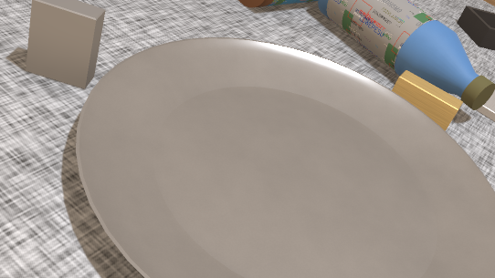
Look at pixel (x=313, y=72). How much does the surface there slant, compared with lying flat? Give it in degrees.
21 degrees
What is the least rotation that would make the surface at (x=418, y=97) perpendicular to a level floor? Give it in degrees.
0 degrees
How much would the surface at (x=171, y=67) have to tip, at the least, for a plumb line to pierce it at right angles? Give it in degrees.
21 degrees
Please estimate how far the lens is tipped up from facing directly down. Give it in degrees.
53 degrees
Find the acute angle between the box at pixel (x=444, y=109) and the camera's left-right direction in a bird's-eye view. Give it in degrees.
34 degrees
